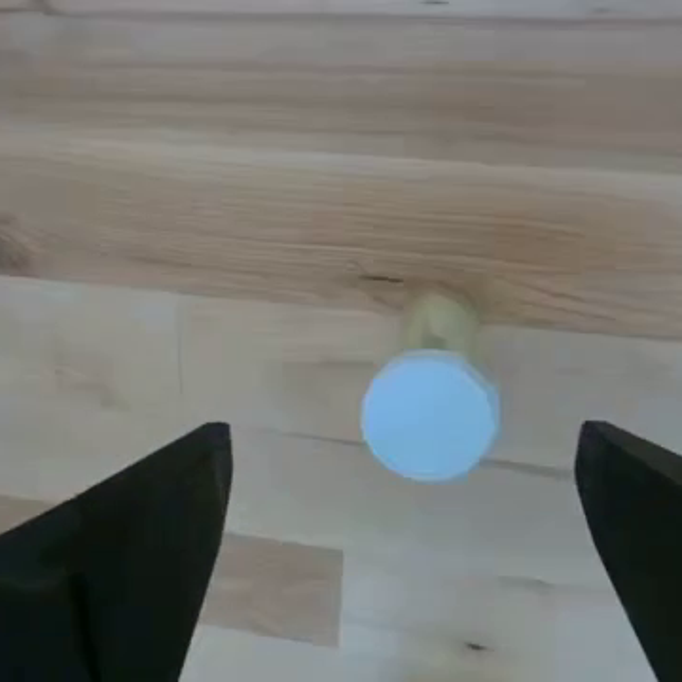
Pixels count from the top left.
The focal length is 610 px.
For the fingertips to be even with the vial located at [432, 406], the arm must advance 0.6 cm.
